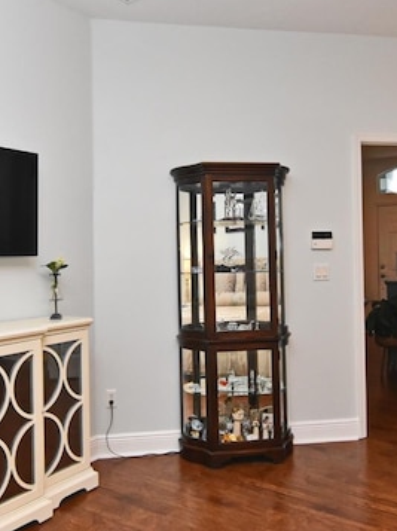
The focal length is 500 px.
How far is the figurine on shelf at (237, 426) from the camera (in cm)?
315.5
